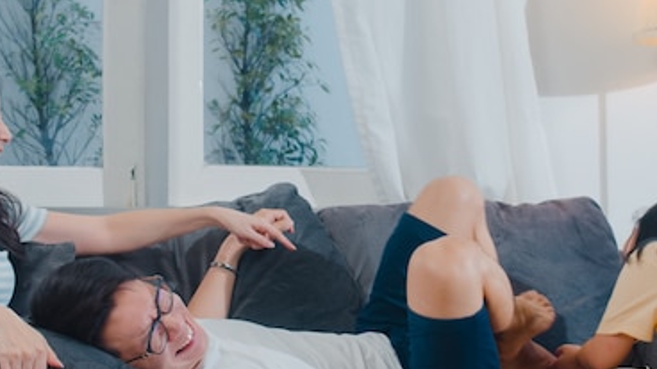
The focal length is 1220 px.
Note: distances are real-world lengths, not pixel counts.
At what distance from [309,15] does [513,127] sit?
0.62 metres

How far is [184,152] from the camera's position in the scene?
3045mm

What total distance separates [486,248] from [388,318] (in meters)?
0.26

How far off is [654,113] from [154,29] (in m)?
1.36

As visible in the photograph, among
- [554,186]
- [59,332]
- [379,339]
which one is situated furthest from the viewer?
[554,186]

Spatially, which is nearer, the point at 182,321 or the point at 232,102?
the point at 182,321

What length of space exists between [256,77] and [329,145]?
0.87 feet

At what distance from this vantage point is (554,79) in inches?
126

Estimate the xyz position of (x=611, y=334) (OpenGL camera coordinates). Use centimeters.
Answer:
(50, -27, -216)

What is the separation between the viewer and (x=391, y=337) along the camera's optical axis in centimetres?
225

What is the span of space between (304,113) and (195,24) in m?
0.37

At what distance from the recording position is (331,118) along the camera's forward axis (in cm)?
322

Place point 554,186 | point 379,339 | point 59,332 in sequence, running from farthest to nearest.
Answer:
point 554,186 → point 379,339 → point 59,332

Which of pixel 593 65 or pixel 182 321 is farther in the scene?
pixel 593 65

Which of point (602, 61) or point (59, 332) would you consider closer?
point (59, 332)

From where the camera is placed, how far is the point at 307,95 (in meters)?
3.19

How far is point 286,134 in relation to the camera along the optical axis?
3.18 metres

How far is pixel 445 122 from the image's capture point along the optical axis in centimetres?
296

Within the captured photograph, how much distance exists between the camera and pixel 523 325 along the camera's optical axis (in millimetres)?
2275

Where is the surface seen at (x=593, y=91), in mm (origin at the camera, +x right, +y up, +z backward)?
(699, 245, -3215)

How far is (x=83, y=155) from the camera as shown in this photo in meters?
3.08

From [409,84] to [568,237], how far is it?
2.12 ft

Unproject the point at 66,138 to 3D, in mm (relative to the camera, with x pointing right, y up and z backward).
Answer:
(-657, 116, -3068)
